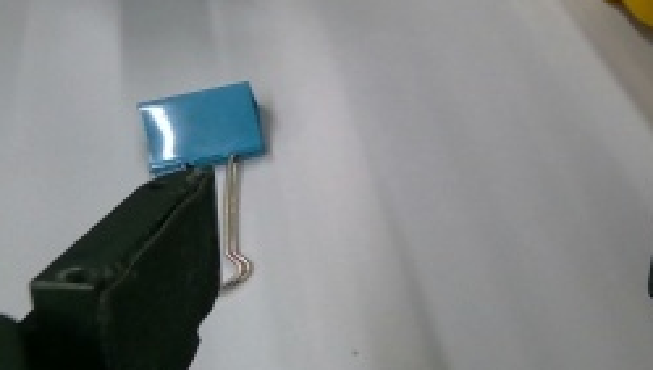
In camera coordinates, the clip at (203, 124) has a depth of 8.4 inches.
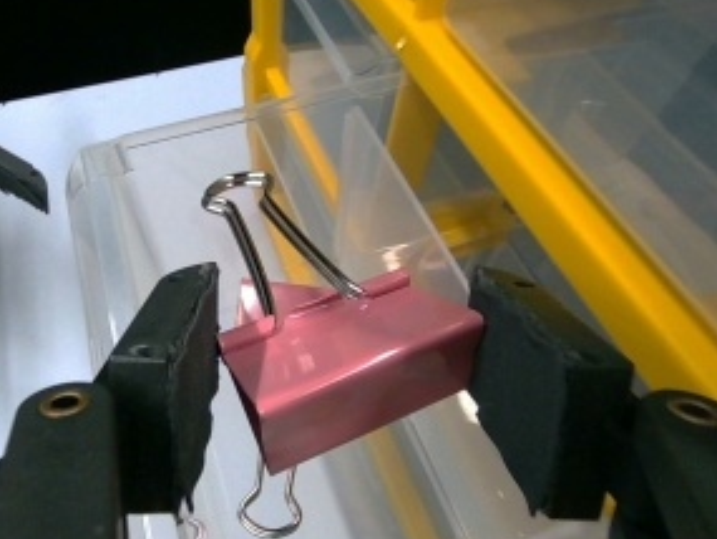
In camera coordinates, the surface at (373, 31) has a depth of 6.5 inches.
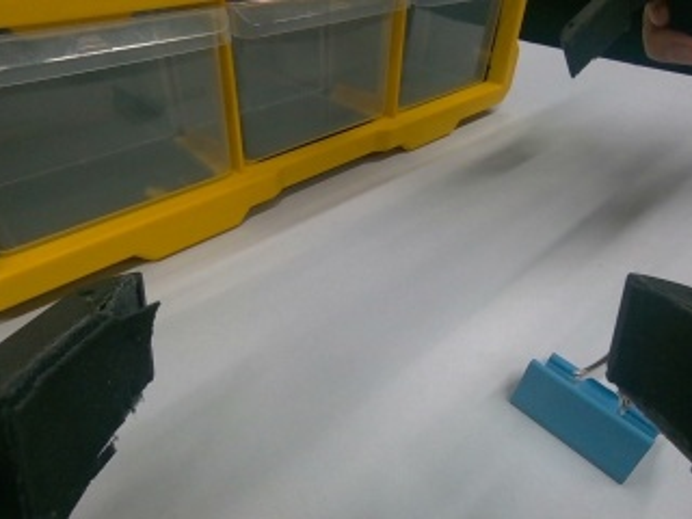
In camera coordinates, the clip at (580, 416) has a depth of 6.1 inches.
